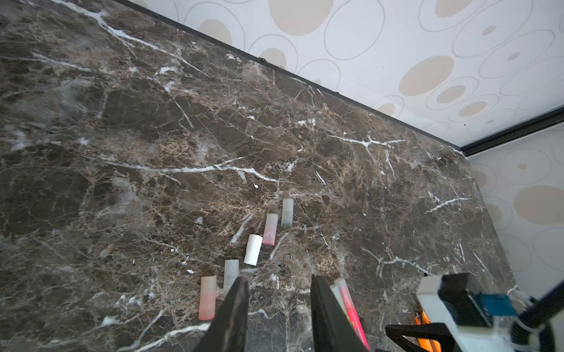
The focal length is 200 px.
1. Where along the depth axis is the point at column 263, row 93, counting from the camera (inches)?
13.2 inches.
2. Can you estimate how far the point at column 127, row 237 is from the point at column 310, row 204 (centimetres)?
22.7 centimetres.
